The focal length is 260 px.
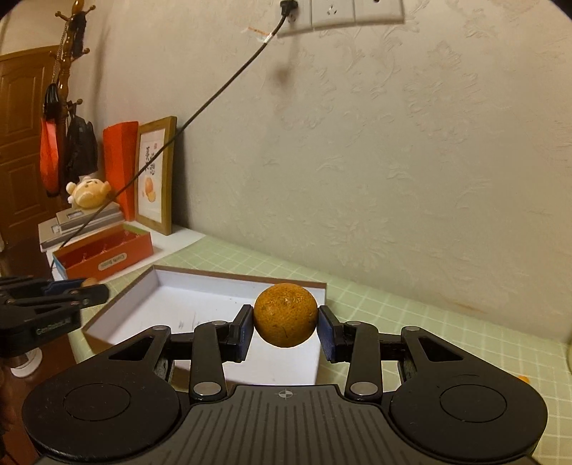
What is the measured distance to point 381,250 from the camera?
474 mm

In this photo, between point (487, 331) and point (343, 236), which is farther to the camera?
point (343, 236)

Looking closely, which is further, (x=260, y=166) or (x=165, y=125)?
(x=165, y=125)

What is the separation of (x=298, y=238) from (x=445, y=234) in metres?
0.30

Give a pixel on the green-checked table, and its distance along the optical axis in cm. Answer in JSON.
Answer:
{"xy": [410, 304], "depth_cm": 42.6}

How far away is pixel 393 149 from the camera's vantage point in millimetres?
400

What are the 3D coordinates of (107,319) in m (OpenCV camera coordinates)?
(-0.283, 0.114, 0.344)

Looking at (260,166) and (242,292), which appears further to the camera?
(260,166)

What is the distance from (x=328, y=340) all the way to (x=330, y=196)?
1.383ft

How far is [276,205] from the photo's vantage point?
22.95 inches

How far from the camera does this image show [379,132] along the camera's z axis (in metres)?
0.40

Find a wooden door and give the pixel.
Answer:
(21, 142)

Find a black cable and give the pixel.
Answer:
[214, 96]

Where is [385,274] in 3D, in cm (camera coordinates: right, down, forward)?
(19.0, 5.2, 48.3)

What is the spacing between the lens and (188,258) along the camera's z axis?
1.954ft

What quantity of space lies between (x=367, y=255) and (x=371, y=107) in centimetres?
27.3

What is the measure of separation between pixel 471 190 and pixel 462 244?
0.303 ft

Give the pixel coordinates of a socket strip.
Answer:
[340,14]

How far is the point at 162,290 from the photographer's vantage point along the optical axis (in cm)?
47.3

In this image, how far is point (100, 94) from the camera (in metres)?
1.02

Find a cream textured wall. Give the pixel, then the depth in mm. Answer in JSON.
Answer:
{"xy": [393, 150], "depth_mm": 400}

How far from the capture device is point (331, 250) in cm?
53.8
